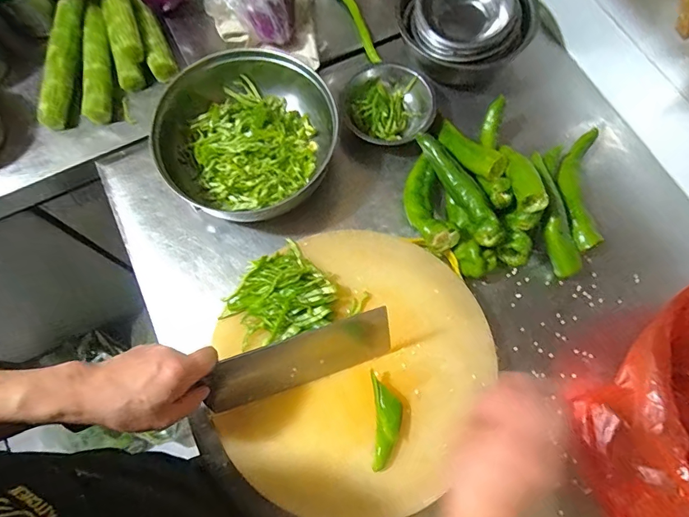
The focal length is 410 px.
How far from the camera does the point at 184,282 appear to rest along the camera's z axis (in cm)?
59.6

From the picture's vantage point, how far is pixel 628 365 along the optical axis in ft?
1.55

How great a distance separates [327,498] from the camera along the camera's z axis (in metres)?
0.47

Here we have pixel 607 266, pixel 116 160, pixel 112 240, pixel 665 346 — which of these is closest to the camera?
pixel 665 346

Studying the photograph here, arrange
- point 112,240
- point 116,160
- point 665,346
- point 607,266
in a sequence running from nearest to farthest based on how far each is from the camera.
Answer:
point 665,346 < point 607,266 < point 116,160 < point 112,240

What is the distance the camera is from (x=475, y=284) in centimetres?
59.3

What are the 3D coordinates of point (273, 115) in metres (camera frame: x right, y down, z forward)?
(-0.110, -0.221, 0.651)

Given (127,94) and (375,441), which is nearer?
(375,441)

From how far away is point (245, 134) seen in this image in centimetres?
62.1

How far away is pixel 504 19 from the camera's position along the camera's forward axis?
633mm

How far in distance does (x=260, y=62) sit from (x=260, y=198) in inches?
8.18

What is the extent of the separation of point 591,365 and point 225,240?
0.54m

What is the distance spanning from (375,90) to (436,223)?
26.3 centimetres

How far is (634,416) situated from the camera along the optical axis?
0.44 meters

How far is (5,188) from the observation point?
0.65 meters

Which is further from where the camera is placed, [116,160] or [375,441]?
[116,160]

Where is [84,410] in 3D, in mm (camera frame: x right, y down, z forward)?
(-228, 134, 356)

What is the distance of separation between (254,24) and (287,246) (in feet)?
1.24

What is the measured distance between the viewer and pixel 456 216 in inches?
23.35

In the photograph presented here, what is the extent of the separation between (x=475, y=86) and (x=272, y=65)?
330 millimetres

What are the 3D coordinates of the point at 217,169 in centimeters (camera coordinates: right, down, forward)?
(-19.0, -13.2, 62.6)

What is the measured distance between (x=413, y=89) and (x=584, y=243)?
350mm

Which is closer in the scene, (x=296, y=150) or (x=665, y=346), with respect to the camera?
(x=665, y=346)
